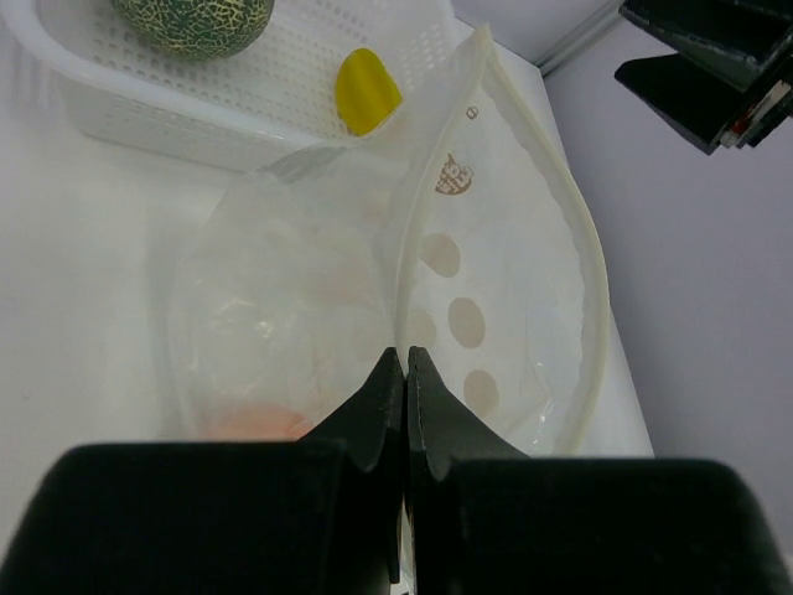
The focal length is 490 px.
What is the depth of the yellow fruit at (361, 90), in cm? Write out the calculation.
Real size ≈ 6.0 cm
Endpoints: (337, 106), (388, 74)
Size in the image = √((388 - 337)² + (106 - 74)²) = 60 px
Distance = focal length × real size / size in the image = 490 × 6.0 / 60 = 49.0 cm
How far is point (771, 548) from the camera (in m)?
0.030
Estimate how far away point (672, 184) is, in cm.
70.6
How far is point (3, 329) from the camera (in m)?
0.265
